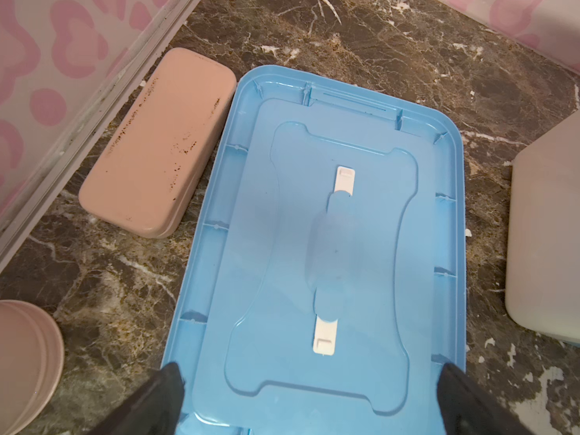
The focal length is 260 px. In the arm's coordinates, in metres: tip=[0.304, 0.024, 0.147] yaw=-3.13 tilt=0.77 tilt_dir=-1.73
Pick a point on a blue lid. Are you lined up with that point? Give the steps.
Blue lid: pixel (287, 277)
Spot straight below the gripper: (278, 341)
Error right in the picture ≈ 0.006 m
Error up in the picture ≈ 0.049 m
Picture right, in the arm's axes = (cos(yaw), sin(yaw)) = (cos(-3.13), sin(-3.13)) = (-1.000, -0.012)
Picture up, in the arm's axes = (-sin(yaw), cos(yaw)) = (0.012, -1.000)
Move = error right * picture right + error up * picture up = 0.006 * (-1.000, -0.012) + 0.049 * (0.012, -1.000) = (-0.005, -0.049) m
Target = tip + move = (0.304, 0.024) + (-0.005, -0.049) = (0.299, -0.025) m
Distance to move = sqrt((-0.005)^2 + (-0.049)^2) = 0.049 m
Lined up (within 0.02 m)? 0.049 >= 0.02, so no
